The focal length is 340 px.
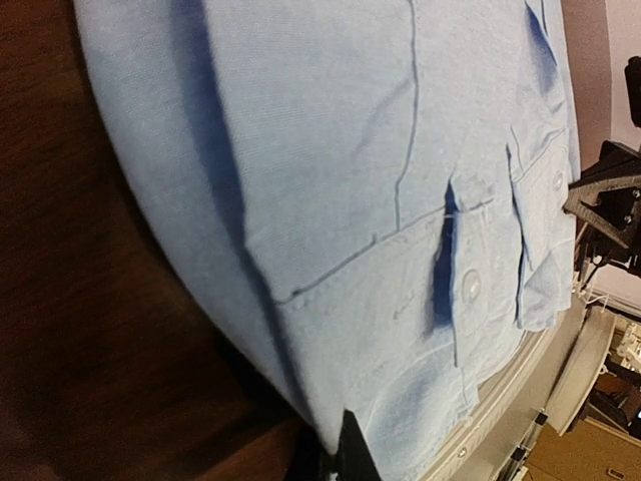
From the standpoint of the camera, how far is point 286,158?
6.7cm

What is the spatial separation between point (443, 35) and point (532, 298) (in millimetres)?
146

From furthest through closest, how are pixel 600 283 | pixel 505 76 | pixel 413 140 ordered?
pixel 600 283 > pixel 505 76 > pixel 413 140

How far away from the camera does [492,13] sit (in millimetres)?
96

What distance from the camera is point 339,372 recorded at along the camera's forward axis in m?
0.089

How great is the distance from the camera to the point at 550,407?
2.057 ft

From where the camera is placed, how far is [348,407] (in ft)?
0.305

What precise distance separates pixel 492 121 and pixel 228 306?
109mm

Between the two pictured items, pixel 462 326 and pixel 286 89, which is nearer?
pixel 286 89

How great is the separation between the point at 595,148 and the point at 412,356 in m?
0.401

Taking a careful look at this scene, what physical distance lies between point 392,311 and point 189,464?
0.077m

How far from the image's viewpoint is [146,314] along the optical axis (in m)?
0.063

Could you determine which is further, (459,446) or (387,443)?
(459,446)

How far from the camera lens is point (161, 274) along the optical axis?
6.2 centimetres

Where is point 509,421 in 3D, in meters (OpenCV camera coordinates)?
(0.232, 0.219, 0.353)

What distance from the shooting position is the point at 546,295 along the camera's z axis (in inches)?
6.84

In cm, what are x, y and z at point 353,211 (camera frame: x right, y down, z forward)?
(0.6, -0.9, 8.1)

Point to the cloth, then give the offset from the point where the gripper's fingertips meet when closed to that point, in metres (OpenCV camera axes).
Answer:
(381, 200), offset (0.012, -0.066, -0.008)
